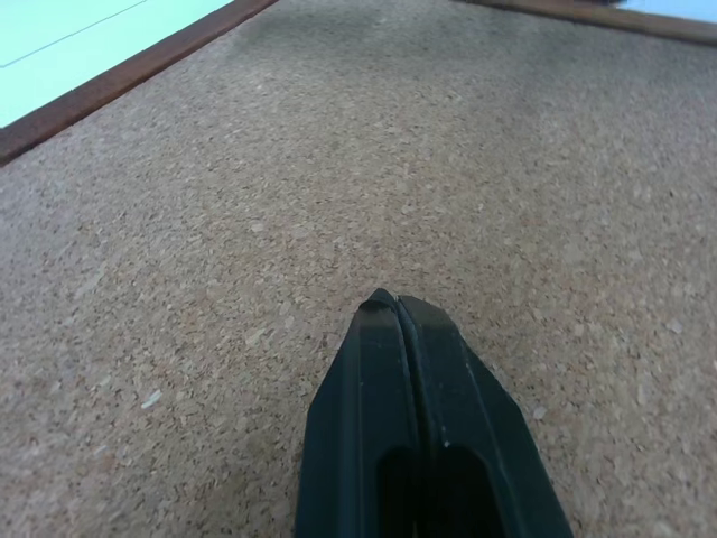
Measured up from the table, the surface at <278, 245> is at 0 centimetres.
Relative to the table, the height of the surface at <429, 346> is 2 centimetres.
